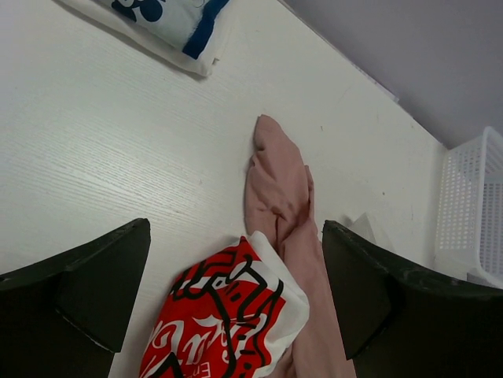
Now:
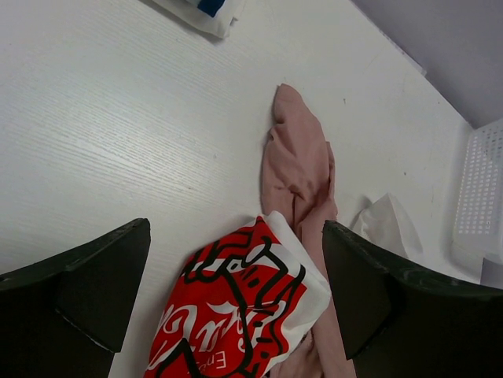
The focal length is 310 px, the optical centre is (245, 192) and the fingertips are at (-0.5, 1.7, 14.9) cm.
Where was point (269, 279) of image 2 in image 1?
[249, 294]
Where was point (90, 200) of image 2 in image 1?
[85, 225]
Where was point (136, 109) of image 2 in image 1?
[127, 141]
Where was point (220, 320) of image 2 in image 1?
[205, 332]
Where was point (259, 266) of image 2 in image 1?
[240, 282]
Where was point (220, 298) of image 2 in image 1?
[205, 313]
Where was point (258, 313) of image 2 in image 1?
[242, 326]
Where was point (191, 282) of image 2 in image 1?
[179, 299]
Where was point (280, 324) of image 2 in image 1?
[263, 336]
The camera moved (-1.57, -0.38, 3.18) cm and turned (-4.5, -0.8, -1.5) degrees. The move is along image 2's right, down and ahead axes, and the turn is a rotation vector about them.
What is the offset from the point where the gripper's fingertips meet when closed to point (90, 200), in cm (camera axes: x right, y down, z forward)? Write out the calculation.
Match in image 1: (85, 225)
Lens distortion: small
Corrected for the turn = (85, 225) rotated by (4.5, 0.8, 1.5) degrees = (91, 196)
Disparity in y = 196 − 200 = -4 px, too small to triangulate
Depth by eye ≈ 31.3 cm
Right of the camera ≈ -15.8 cm
Down from the camera ≈ 0.9 cm
Offset = (right, down, depth) − fingertips = (-15.8, 0.9, 31.3) − (-0.5, 1.7, 14.9) = (-15.3, -0.8, 16.4) cm
If I closed now, would that point be between the fingertips? no
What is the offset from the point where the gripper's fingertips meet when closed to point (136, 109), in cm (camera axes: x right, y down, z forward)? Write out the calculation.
Match in image 1: (127, 141)
Lens distortion: small
Corrected for the turn = (127, 141) rotated by (4.5, 0.8, 1.5) degrees = (132, 113)
Disparity in x = 132 − 136 = -4 px, too small to triangulate
Depth by eye ≈ 33.7 cm
Right of the camera ≈ -12.0 cm
Down from the camera ≈ -9.1 cm
Offset = (right, down, depth) − fingertips = (-12.0, -9.1, 33.7) − (-0.5, 1.7, 14.9) = (-11.5, -10.8, 18.8) cm
If I closed now, would that point be between the fingertips? no
